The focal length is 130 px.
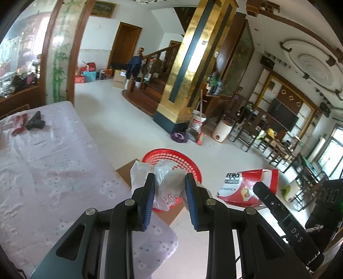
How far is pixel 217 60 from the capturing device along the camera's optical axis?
234.7 centimetres

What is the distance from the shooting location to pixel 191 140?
226.2 centimetres

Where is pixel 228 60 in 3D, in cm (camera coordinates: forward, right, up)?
(224.2, 124.7, 177.0)

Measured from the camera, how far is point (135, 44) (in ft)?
12.664

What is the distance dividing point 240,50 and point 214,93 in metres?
1.921

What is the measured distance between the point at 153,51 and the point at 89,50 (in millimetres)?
2706

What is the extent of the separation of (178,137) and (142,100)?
1.248m

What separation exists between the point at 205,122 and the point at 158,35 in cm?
436.0

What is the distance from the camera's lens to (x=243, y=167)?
214.8 cm

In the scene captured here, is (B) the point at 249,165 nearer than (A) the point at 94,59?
Yes

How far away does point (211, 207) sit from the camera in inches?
2.68

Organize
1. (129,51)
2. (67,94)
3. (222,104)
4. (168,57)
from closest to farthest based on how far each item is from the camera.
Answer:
(67,94)
(168,57)
(222,104)
(129,51)

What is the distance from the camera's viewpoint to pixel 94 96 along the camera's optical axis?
2460mm

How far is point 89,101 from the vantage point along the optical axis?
2.214 m

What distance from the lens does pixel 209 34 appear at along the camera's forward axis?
1265mm

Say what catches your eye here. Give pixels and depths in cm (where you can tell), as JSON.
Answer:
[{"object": "flowered counter", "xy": [53, 172]}, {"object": "red basket", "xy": [194, 166], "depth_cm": 47.7}, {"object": "crumpled clear plastic bag", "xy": [166, 184]}]

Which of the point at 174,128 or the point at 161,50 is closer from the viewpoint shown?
the point at 174,128

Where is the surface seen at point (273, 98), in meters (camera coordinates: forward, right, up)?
(3.570, 3.815, 1.624)
